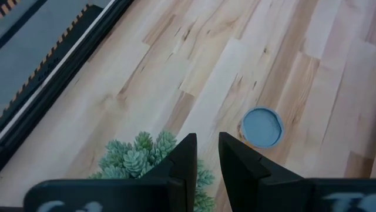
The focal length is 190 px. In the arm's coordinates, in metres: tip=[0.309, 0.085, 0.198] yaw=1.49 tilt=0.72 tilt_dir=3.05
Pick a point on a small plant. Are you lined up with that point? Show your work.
Small plant: pixel (144, 154)
Going straight down, the gripper lands at: (196, 168)
Error right in the picture ≈ -0.055 m
Error up in the picture ≈ 0.004 m
Picture right, in the arm's axes = (cos(yaw), sin(yaw)) = (cos(1.49), sin(1.49)) = (0.081, 0.997)
Picture up, in the arm's axes = (-sin(yaw), cos(yaw)) = (-0.997, 0.081)
Move = error right × picture right + error up × picture up = -0.055 × (0.081, 0.997) + 0.004 × (-0.997, 0.081) = (-0.008, -0.055) m
Goal = tip + move = (0.309, 0.085) + (-0.008, -0.055) = (0.301, 0.030) m
Distance to move = √((-0.008)² + (-0.055)²) = 0.056 m
Lined up (within 0.02 m)? 0.056 ≥ 0.02, so no
